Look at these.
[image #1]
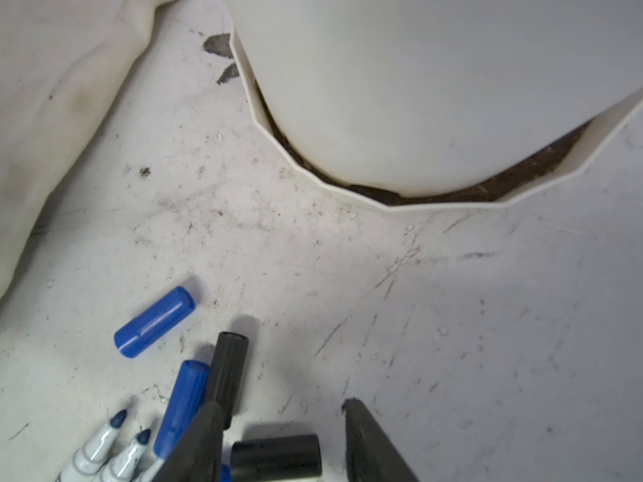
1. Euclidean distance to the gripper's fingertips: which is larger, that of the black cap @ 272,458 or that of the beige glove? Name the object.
beige glove
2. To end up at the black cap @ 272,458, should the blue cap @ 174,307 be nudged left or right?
right
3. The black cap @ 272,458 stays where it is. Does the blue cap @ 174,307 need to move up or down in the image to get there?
down
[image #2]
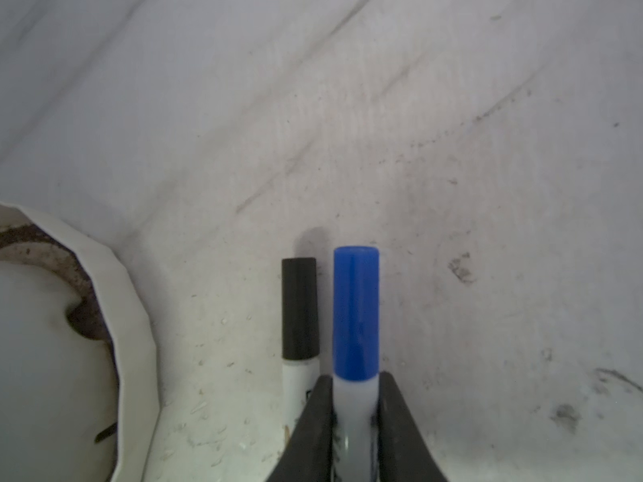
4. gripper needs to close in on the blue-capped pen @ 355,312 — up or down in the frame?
up
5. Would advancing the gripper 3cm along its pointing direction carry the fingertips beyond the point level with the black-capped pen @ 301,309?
yes
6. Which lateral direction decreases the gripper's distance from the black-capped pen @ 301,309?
left
